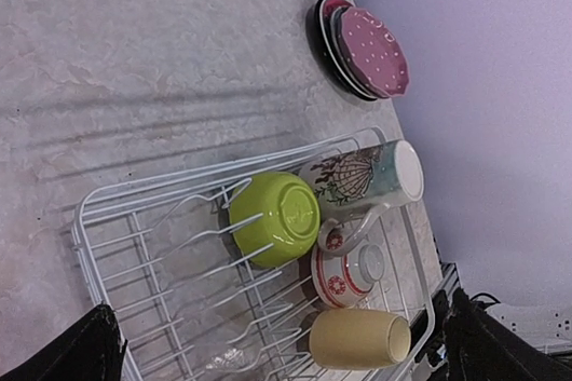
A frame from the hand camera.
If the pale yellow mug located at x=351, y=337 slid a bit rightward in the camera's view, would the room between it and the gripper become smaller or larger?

Larger.

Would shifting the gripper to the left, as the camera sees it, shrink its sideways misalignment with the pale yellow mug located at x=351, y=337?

No.

